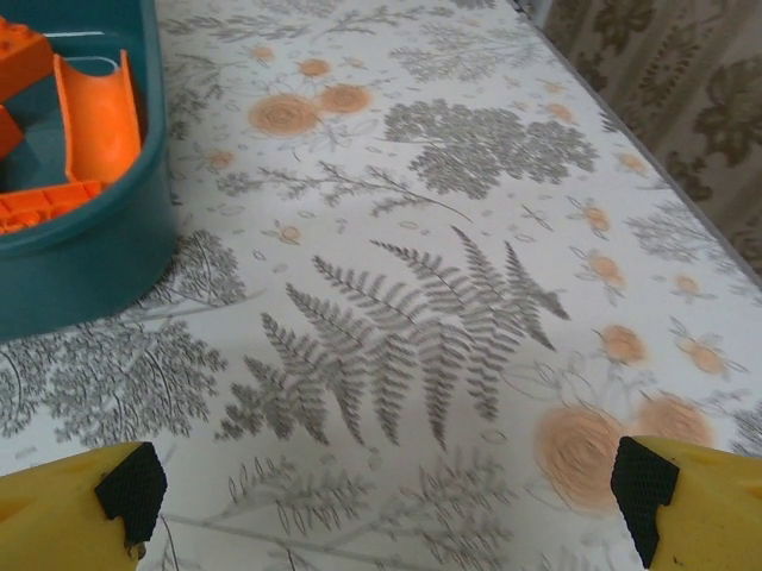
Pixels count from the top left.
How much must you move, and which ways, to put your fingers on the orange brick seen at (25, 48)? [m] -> Left by 0.197 m; up by 0.083 m; forward by 0.216 m
